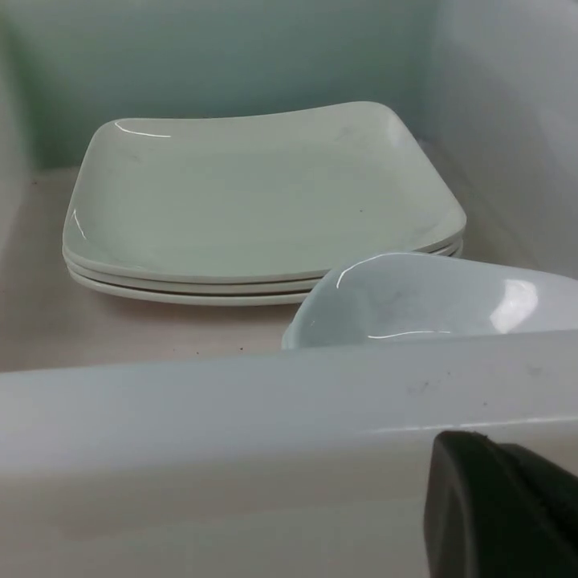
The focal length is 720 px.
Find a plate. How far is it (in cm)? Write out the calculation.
Location: (246, 199)
Edges: (68, 210), (443, 182)
Span in the image = sqrt((443 - 68)^2 + (210 - 182)^2) = 376 px
True span: about 23.6 cm
Distance = focal length * true span / span in the image = 720 * 23.6 / 376 = 45.2 cm
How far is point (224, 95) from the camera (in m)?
0.579
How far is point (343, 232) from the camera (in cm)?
45.0
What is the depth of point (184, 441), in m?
0.142
